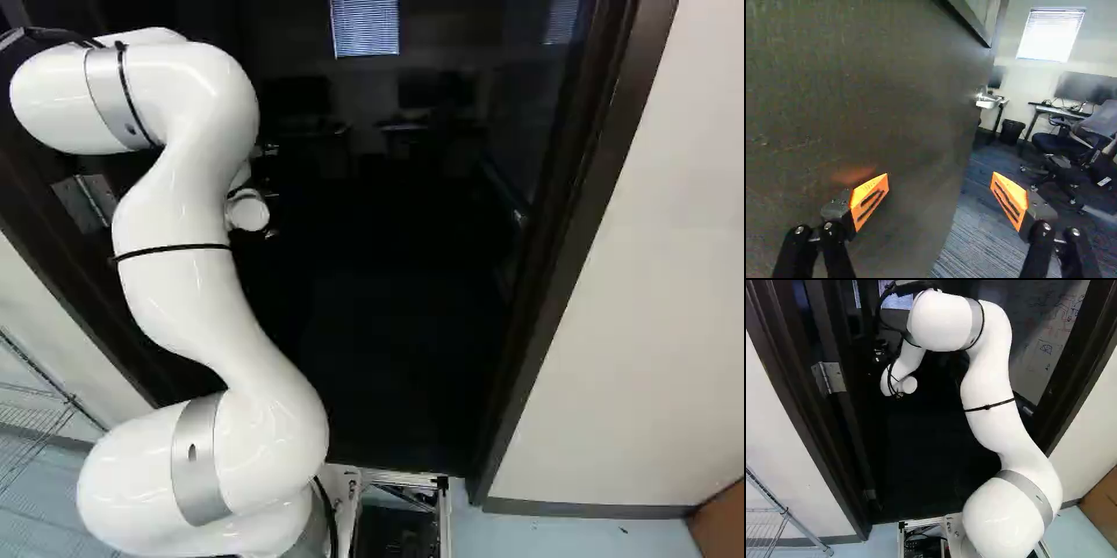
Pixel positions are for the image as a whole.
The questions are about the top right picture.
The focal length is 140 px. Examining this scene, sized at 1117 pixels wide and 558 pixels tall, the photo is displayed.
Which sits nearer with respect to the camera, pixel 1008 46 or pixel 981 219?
pixel 981 219

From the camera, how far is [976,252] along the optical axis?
3.028 feet

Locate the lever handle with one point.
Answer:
[986, 102]

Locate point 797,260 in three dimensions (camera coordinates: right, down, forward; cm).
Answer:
(-8.6, 7.1, 8.0)

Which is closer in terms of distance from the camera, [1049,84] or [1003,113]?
[1049,84]

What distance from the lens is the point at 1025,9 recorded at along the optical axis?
2039 millimetres

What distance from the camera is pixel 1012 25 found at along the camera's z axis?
2182mm

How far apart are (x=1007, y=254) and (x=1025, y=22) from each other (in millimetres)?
3028

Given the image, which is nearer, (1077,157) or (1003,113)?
(1077,157)

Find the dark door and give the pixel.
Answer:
[862,86]

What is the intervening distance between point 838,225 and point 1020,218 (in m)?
0.15

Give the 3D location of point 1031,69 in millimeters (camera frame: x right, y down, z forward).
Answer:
(1565, -1250, 2231)

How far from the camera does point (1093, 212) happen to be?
1243 mm

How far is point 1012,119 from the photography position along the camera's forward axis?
8.685 ft

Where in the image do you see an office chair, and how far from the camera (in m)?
(1062, 145), 1.375 m

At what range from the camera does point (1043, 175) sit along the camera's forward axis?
1.77 m

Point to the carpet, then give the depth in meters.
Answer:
(972, 246), 0.951 meters

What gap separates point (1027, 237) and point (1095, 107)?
2.94 m

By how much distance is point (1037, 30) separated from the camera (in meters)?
2.03

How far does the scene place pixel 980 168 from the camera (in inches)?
70.39

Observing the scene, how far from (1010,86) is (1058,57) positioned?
2.406 ft
